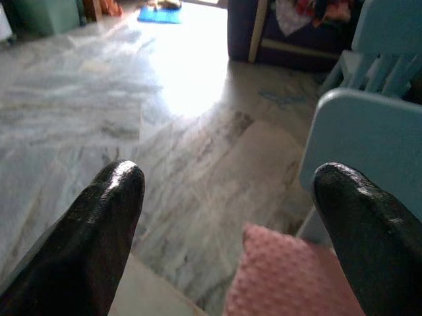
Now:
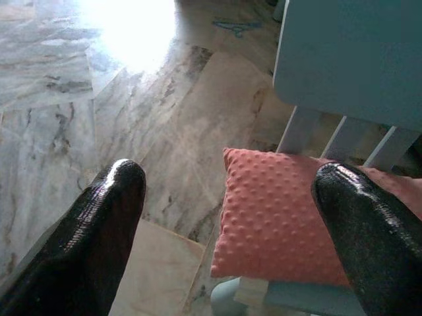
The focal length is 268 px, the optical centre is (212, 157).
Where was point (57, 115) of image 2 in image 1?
[103, 157]
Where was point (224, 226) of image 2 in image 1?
[229, 307]
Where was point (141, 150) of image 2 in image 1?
[169, 203]
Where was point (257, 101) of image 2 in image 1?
[290, 173]
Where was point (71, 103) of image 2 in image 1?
[118, 148]
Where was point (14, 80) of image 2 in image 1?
[77, 121]
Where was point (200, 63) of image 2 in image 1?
[240, 128]
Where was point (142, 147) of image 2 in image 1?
[171, 200]
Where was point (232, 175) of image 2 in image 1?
[247, 253]
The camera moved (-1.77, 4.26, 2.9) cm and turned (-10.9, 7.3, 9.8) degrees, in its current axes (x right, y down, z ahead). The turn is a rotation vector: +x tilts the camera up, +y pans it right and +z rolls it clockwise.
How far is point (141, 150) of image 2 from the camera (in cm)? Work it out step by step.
Same point in image 1: (169, 203)
Lens distortion: small
With the camera's turn undone = (169, 203) rotated by (10.9, -7.3, -9.8) degrees = (138, 162)
Parallax in y = 162 - 150 = 12 px
Pixels from centre = 162 - 157 = 5 px
Depth = (focal length × move down - pixels from centre × move ahead) / parallax = (268 × 4.26 - 5 × 2.9) / 12 = (1141.68 - 14.5) / 12 = 1127.18 / 12 = 93.9 cm
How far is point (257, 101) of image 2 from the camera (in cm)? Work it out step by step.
Same point in image 1: (290, 173)
Lens distortion: small
With the camera's turn undone = (290, 173) rotated by (10.9, -7.3, -9.8) degrees = (252, 112)
Parallax in y = 112 - 101 = 11 px
Pixels from centre = 112 - 157 = -45 px
Depth = (focal length × move down - pixels from centre × move ahead) / parallax = (268 × 4.26 - (-45) × 2.9) / 11 = (1141.68 - (-130.5)) / 11 = 1272.18 / 11 = 115.7 cm
